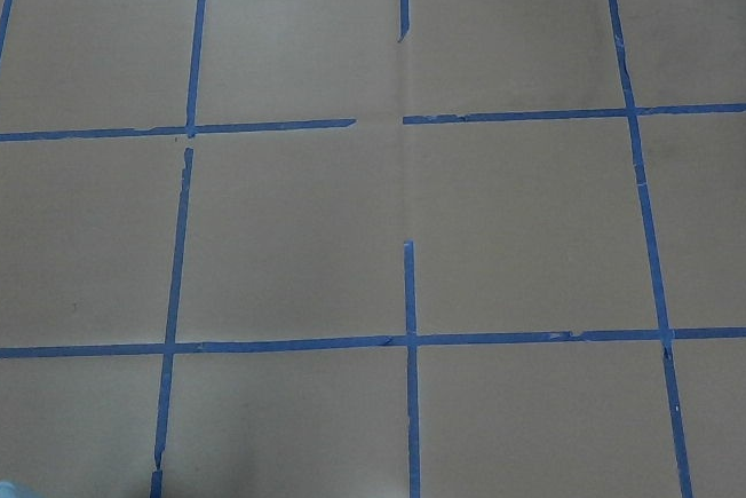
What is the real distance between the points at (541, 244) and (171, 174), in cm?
40.4
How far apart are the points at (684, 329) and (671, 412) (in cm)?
8.0
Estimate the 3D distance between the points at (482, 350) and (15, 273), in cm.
48.9
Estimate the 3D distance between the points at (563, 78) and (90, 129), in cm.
53.5
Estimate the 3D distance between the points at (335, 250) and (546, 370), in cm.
24.0
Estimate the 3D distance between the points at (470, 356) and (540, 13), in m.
0.403
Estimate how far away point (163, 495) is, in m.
0.741
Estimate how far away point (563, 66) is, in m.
0.901
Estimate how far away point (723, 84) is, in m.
0.877
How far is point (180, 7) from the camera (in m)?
0.960
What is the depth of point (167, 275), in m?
0.826
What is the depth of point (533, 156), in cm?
85.9
